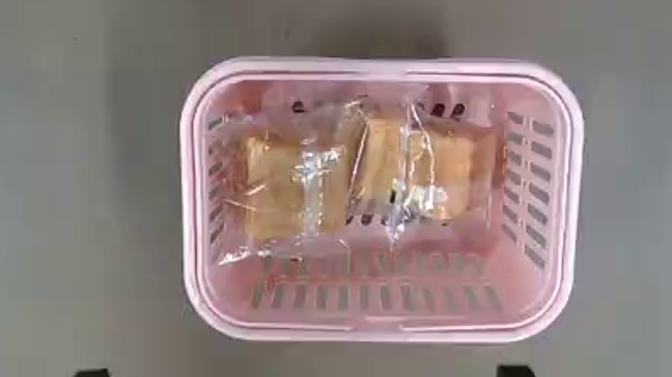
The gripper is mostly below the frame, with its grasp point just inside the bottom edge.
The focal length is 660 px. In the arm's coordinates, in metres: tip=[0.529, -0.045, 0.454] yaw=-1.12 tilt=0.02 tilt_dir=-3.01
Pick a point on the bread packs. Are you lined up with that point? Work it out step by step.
Bread packs: at (345, 179)
Where the gripper would land: (339, 151)
Error right in the image ≈ 0.004 m
Error up in the image ≈ -0.020 m
Image right, in the arm's axes = (cos(yaw), sin(yaw)) = (cos(-1.12), sin(-1.12)) = (0.436, -0.900)
Image up, in the arm's axes = (-sin(yaw), cos(yaw)) = (0.900, 0.436)
Move = error right × image right + error up × image up = 0.004 × (0.436, -0.900) + (-0.020) × (0.900, 0.436) = (-0.016, -0.012) m
Target = tip + move = (0.529, -0.045) + (-0.016, -0.012) = (0.513, -0.057) m
Length of the move = √((-0.016)² + (-0.012)²) = 0.02000 m
Lined up (within 0.02 m)? 0.02000 ≥ 0.02, so no
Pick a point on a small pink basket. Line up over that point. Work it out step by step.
Small pink basket: at (387, 299)
Where the gripper would land: (339, 151)
Error right in the image ≈ 0.036 m
Error up in the image ≈ -0.121 m
Image right, in the arm's axes = (cos(yaw), sin(yaw)) = (cos(-1.12), sin(-1.12)) = (0.436, -0.900)
Image up, in the arm's axes = (-sin(yaw), cos(yaw)) = (0.900, 0.436)
Move = error right × image right + error up × image up = 0.036 × (0.436, -0.900) + (-0.121) × (0.900, 0.436) = (-0.093, -0.085) m
Target = tip + move = (0.529, -0.045) + (-0.093, -0.085) = (0.436, -0.130) m
Length of the move = √((-0.093)² + (-0.085)²) = 0.126 m
Lined up already (within 0.02 m)? 0.126 ≥ 0.02, so no
